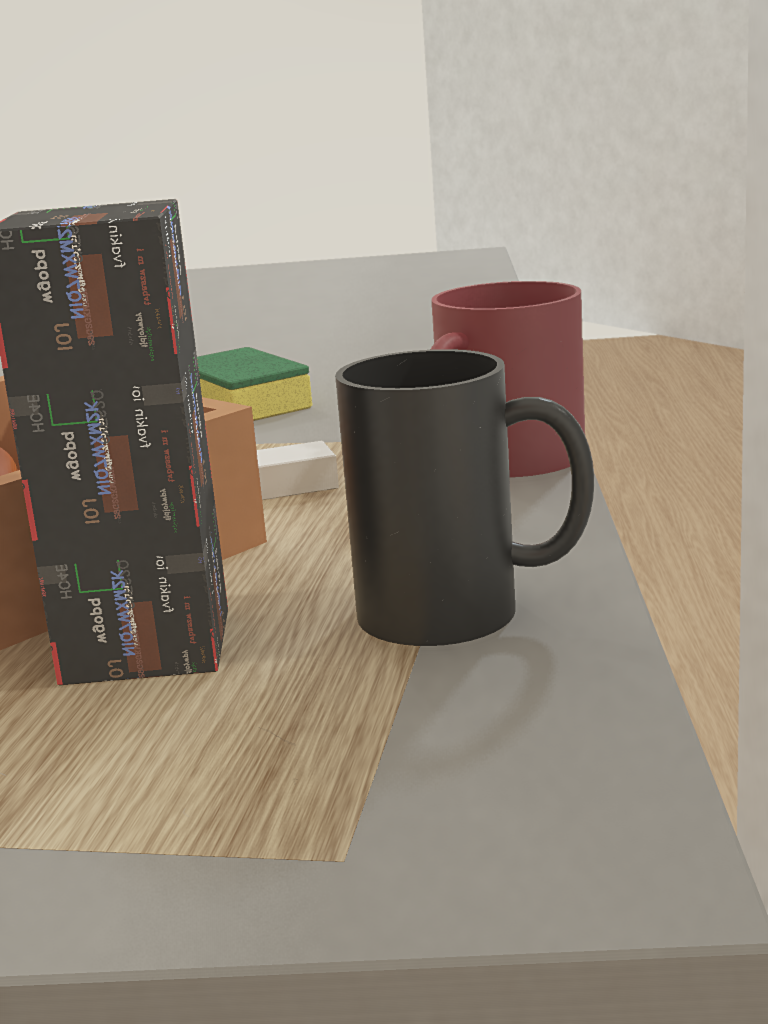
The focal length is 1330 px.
depth order the sponge at pixel (256, 381) vs the mug at pixel (442, 493) - farther: The sponge.
the box at pixel (112, 439) range from camera: 529 mm.
closer: the point at (491, 45) or the point at (1, 431): The point at (1, 431).
the point at (332, 294) depth value: 1419 mm.
the point at (223, 479) observed depth: 681 mm.
